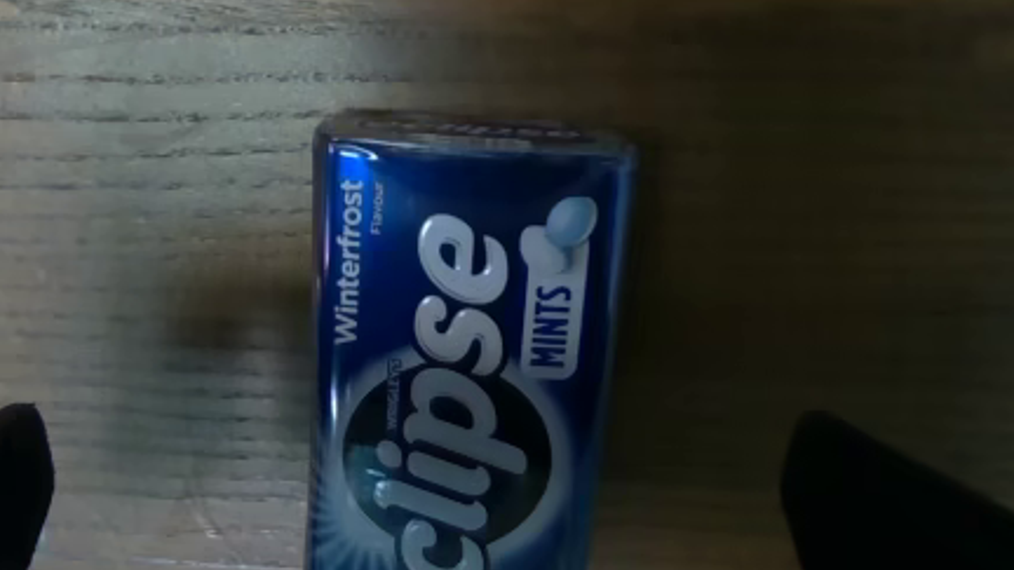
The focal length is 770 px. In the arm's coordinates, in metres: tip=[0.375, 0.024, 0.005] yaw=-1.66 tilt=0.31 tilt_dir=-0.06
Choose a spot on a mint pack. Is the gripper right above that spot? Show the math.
Mint pack: pixel (472, 378)
Spot straight below the gripper: (427, 409)
Error right in the image ≈ 0.006 m
Error up in the image ≈ 0.006 m
Image right, in the arm's axes = (cos(yaw), sin(yaw)) = (cos(-1.66), sin(-1.66)) = (-0.089, -0.996)
Image up, in the arm's axes = (-sin(yaw), cos(yaw)) = (0.996, -0.089)
Move = error right · image right + error up · image up = 0.006 · (-0.089, -0.996) + 0.006 · (0.996, -0.089) = (0.005, -0.007) m
New position = tip + move = (0.375, 0.024) + (0.005, -0.007) = (0.380, 0.017) m
Distance to move = √(0.005² + (-0.007)²) = 0.009 m
Lined up (within 0.02 m)? 0.009 < 0.02, so yes
